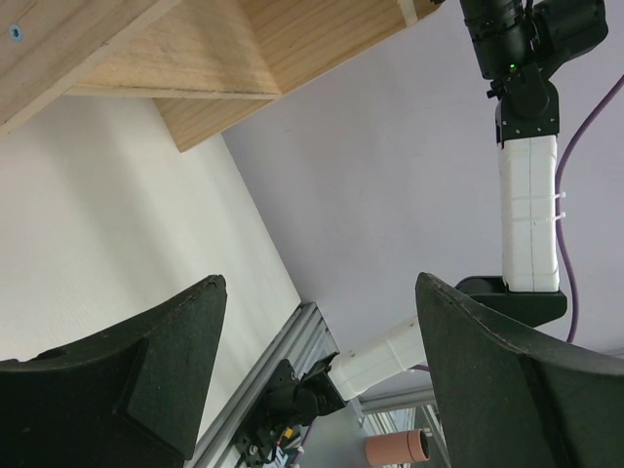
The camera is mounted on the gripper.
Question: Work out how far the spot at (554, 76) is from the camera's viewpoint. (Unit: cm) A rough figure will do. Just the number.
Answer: 64

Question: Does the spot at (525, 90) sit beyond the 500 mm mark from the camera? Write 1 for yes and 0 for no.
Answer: 0

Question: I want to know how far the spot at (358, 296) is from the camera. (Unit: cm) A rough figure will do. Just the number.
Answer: 88

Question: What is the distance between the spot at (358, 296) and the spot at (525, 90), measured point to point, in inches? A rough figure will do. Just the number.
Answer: 23

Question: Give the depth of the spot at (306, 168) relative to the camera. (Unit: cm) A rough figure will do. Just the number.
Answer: 82

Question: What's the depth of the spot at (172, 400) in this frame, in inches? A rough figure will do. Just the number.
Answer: 4

